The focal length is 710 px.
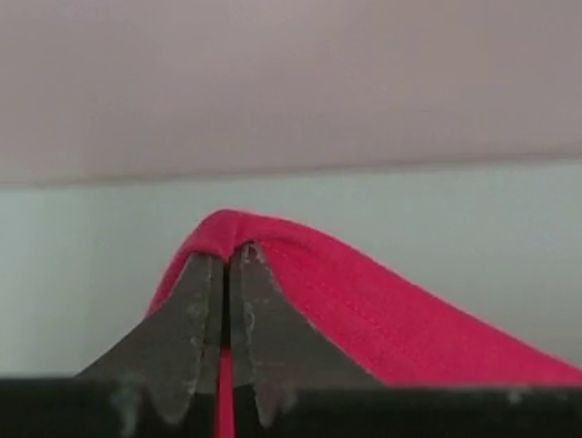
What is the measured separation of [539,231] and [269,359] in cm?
58.4

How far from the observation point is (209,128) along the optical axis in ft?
1.627

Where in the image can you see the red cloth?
(411, 323)

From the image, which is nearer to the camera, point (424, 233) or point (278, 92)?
point (278, 92)

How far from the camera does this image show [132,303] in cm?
51.8

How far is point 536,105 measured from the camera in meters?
0.548

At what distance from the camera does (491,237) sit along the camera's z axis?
61.5 cm

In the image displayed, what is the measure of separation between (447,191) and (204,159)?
228mm

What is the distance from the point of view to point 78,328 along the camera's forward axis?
50.0cm

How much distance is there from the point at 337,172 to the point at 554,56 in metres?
0.185

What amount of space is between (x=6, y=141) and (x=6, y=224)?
0.272 feet

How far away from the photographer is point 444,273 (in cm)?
58.8

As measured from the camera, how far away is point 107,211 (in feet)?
1.768

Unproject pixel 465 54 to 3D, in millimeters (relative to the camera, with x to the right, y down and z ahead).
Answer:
(117, -111, 475)

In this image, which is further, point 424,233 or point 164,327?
point 424,233

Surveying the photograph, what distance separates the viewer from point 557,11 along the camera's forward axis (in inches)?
17.86

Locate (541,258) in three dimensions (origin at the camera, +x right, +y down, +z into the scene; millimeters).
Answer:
(211, 32, 615)

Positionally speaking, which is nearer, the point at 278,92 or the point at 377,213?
the point at 278,92
